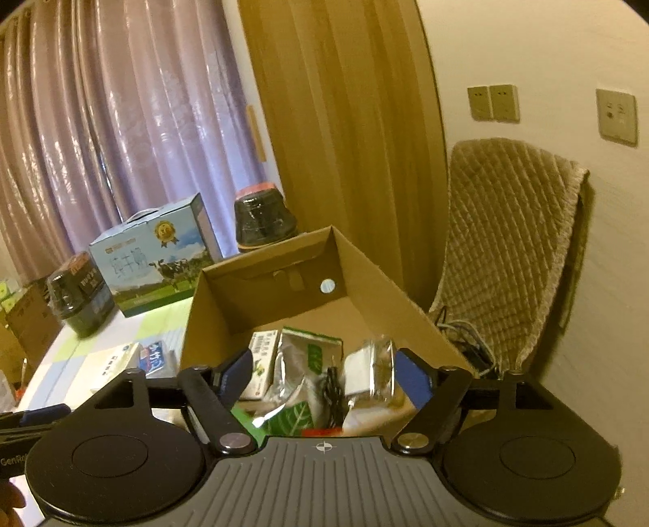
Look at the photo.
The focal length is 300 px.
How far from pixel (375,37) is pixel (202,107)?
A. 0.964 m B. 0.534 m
A
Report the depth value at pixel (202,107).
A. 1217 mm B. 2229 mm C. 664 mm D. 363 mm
A
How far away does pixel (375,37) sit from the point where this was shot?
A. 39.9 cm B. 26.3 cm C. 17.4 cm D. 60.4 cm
D
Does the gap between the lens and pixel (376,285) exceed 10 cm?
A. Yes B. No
A
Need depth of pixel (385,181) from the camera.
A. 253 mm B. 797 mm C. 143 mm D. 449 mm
B
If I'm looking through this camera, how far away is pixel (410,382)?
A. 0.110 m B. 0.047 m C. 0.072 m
A
